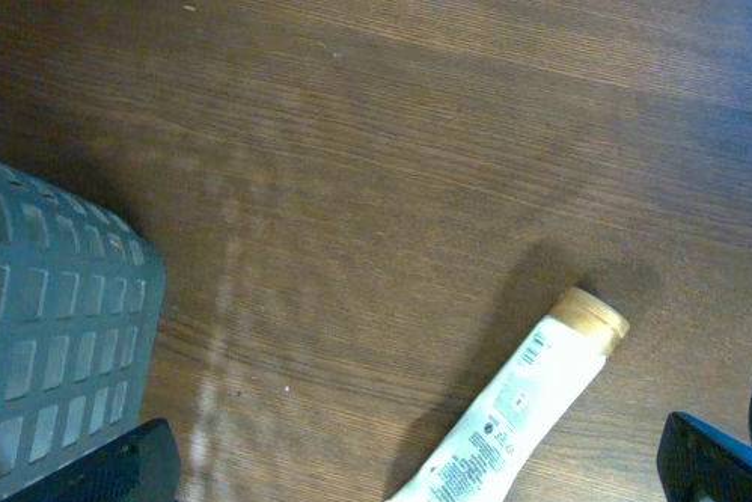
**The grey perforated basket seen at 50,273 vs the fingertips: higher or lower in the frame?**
higher

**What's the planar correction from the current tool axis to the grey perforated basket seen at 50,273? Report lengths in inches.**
left by 7.1 in, then down by 1.3 in

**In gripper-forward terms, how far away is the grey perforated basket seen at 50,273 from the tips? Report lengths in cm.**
14.0 cm

